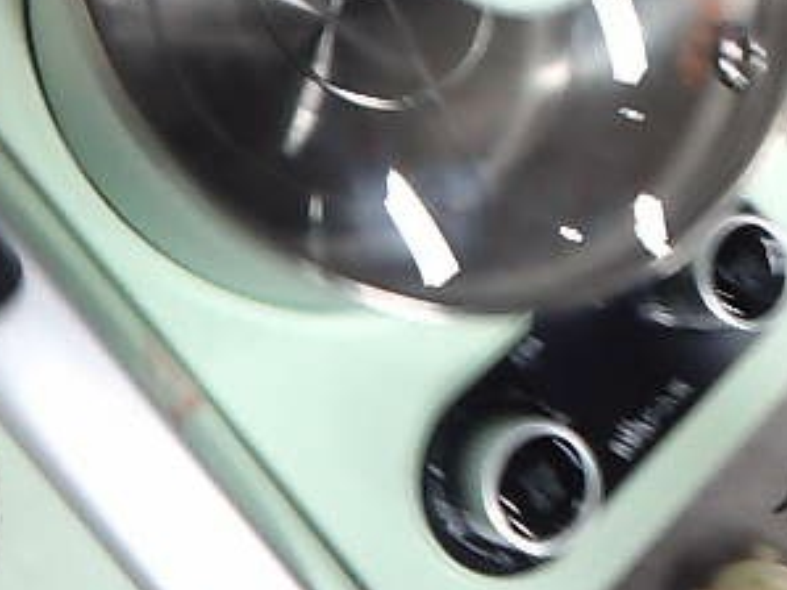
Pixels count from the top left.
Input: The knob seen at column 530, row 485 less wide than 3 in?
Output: yes
